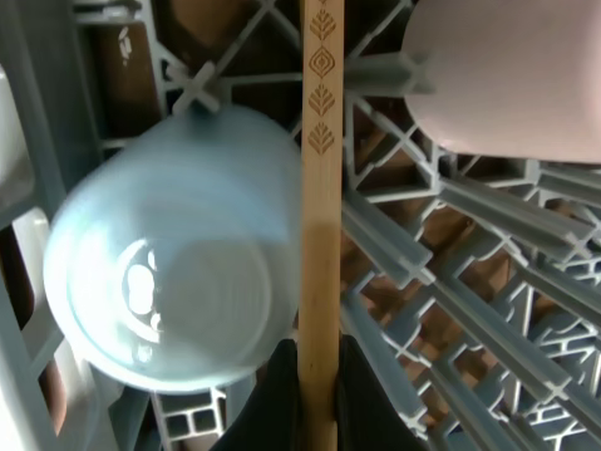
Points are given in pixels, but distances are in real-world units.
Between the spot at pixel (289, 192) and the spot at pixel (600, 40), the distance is 3.0 in.
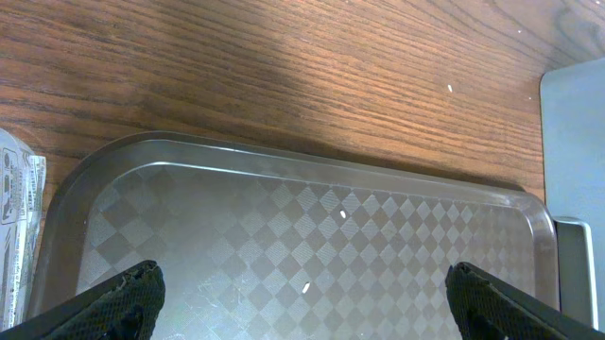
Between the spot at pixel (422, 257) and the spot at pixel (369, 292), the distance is 2.2 in.
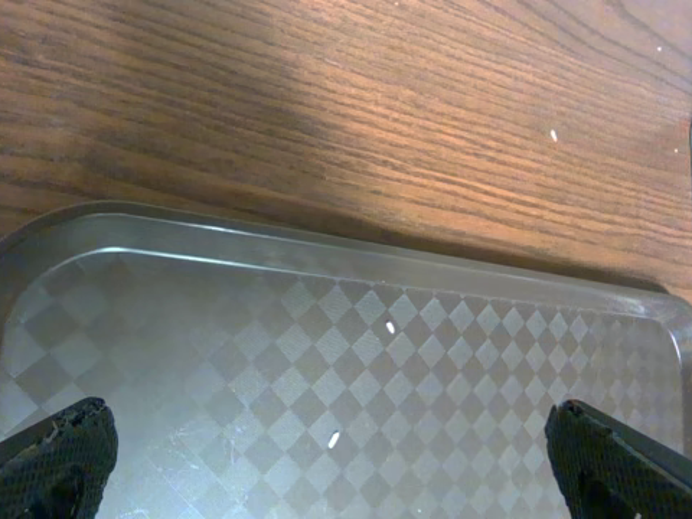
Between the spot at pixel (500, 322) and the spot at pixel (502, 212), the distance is 2.4 in.
